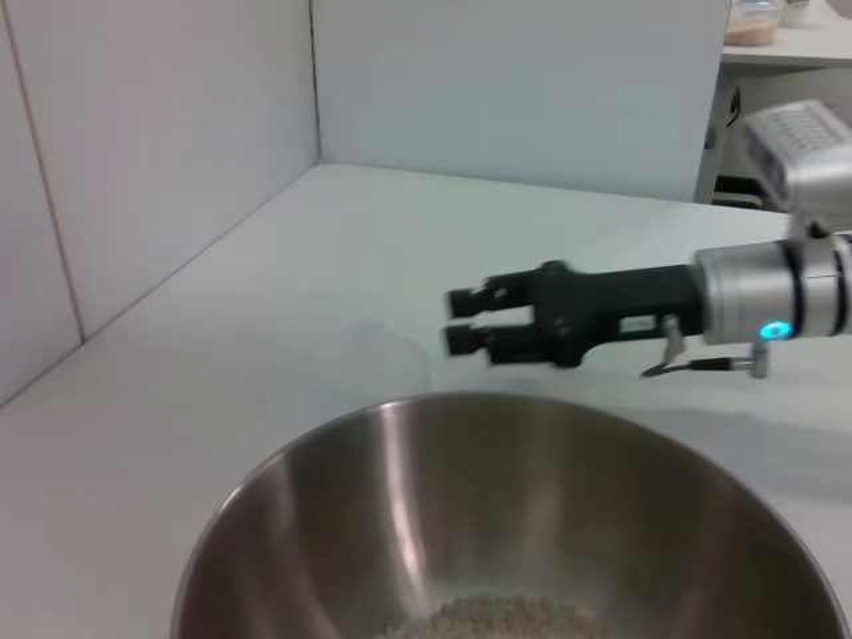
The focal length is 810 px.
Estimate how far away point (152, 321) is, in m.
0.599
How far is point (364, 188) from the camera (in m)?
0.828
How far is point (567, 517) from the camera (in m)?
0.377
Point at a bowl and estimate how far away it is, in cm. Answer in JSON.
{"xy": [406, 506], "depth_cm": 37.9}
